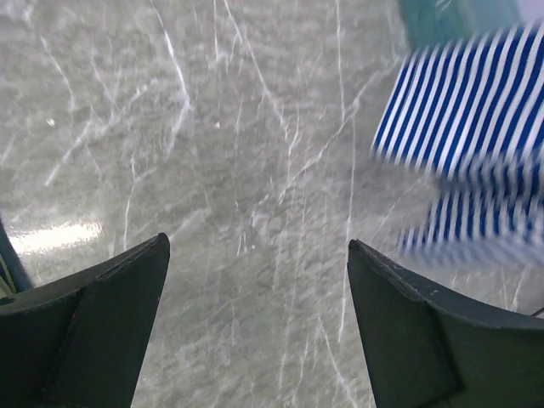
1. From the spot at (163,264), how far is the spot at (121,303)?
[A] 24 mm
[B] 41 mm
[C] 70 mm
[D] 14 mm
[B]
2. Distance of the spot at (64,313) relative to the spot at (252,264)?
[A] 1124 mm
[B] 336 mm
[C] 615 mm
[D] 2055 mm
[B]
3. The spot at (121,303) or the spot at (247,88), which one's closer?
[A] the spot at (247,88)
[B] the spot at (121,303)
[B]
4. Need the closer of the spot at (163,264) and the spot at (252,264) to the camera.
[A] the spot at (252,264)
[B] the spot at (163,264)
[B]
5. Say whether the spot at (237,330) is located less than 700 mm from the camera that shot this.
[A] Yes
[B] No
[A]
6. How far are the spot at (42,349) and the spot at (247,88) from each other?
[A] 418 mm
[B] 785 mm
[A]
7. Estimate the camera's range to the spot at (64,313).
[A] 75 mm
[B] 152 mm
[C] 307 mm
[A]
